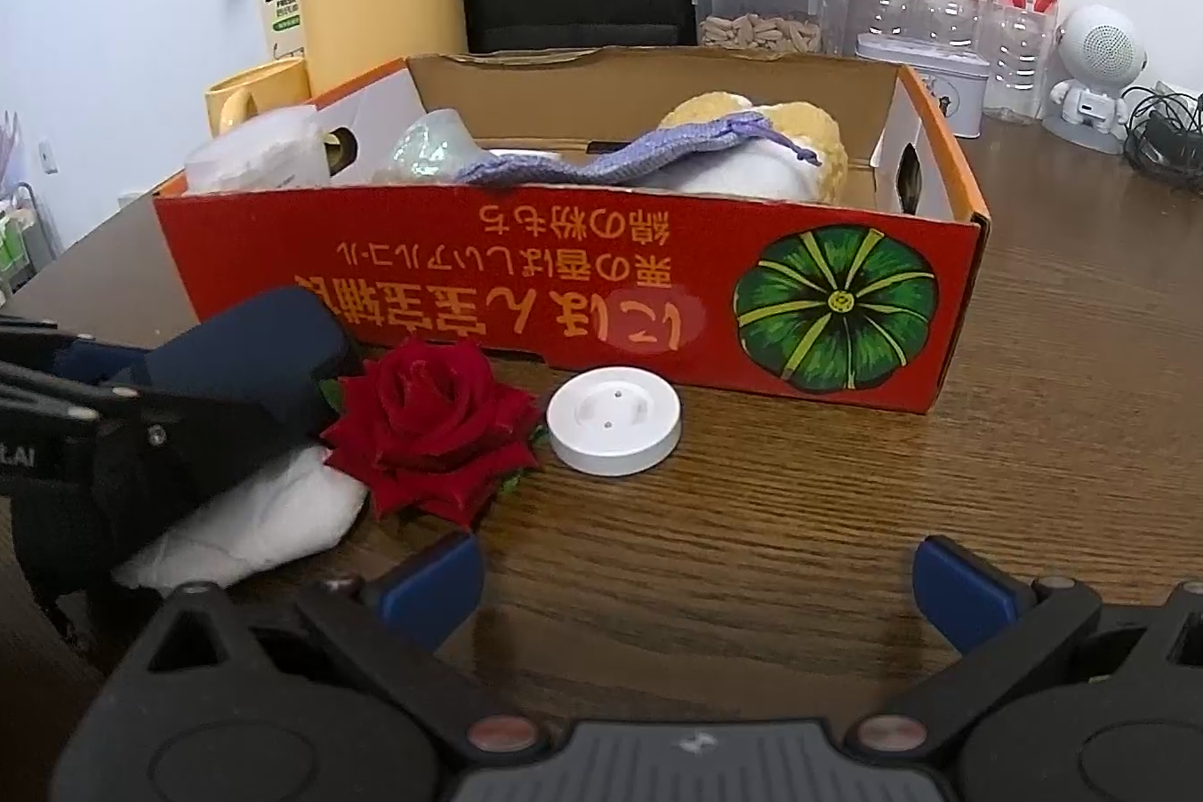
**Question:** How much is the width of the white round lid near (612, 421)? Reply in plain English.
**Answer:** It's about 1.6 inches across.

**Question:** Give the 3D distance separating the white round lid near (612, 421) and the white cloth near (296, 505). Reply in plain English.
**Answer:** Around 3.9 inches, point to point.

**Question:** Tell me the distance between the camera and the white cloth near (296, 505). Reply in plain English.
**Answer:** Estimated at 6.3 inches.

